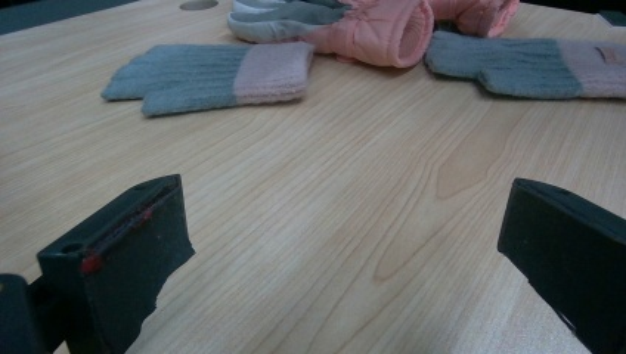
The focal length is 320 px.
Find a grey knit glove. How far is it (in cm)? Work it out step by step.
Location: (188, 77)
Opposite edges: (108, 86), (309, 63)
Size in pixels = √((309 - 108)² + (86 - 63)²) = 202 px
Actual size ≈ 15.5 cm
Distance from the camera = focal length × actual size / size in pixels = 320 × 15.5 / 202 = 24.6 cm
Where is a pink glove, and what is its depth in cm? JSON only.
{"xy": [482, 18], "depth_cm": 28.4}
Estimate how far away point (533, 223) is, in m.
0.08
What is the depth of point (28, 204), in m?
0.17
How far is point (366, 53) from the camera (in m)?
0.26
